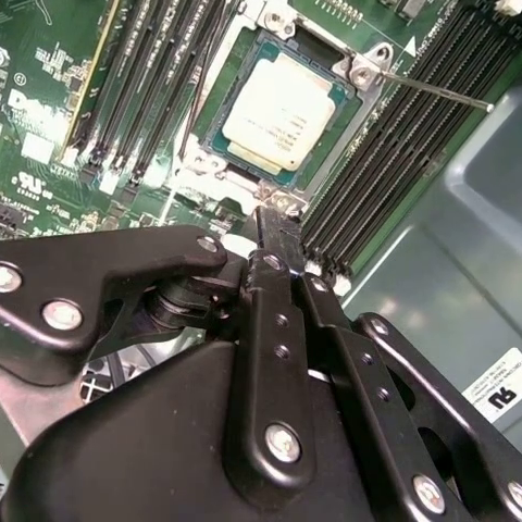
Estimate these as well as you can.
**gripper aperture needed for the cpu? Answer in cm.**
4.3 centimeters

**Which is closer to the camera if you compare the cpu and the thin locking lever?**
the thin locking lever

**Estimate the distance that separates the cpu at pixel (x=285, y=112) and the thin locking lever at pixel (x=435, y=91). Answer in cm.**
6.5 centimeters

